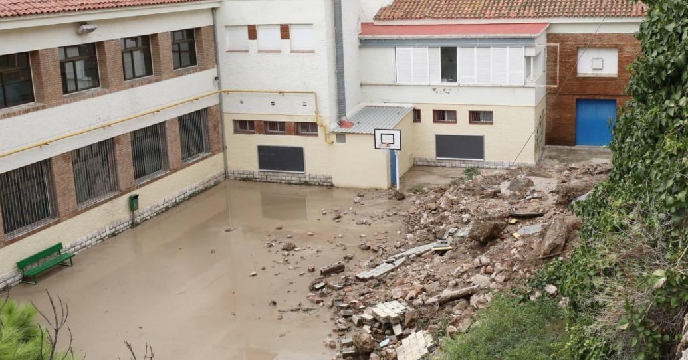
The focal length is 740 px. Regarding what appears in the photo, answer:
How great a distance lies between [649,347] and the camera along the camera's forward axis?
6.99 metres

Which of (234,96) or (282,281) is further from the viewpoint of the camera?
(234,96)

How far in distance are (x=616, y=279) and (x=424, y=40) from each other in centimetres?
1700

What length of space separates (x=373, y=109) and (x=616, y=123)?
14.7 m

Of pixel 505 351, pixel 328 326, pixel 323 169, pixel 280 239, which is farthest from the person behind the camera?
pixel 323 169

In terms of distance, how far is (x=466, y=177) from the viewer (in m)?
22.1

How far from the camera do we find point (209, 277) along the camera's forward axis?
16707mm

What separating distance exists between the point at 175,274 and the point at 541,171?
390 inches

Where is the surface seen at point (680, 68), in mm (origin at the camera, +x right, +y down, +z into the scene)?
(3994, -1323, 8677)

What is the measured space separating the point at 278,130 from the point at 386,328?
477 inches

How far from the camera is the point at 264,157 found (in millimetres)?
24373

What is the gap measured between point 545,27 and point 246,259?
12704 mm

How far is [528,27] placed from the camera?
23.5 metres

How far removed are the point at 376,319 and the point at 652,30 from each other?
6.90 metres

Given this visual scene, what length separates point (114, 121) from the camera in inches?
786

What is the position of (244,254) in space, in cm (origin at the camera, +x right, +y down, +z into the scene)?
(-240, 181, 1797)

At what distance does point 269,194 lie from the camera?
23.0 meters

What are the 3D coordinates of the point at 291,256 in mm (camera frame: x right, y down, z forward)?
(-1248, 1812, 17627)

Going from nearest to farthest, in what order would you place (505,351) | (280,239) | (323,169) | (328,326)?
(505,351)
(328,326)
(280,239)
(323,169)

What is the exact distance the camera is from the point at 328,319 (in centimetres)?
1429

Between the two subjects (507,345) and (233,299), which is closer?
(507,345)

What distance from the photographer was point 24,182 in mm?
17428

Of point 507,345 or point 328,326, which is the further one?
point 328,326
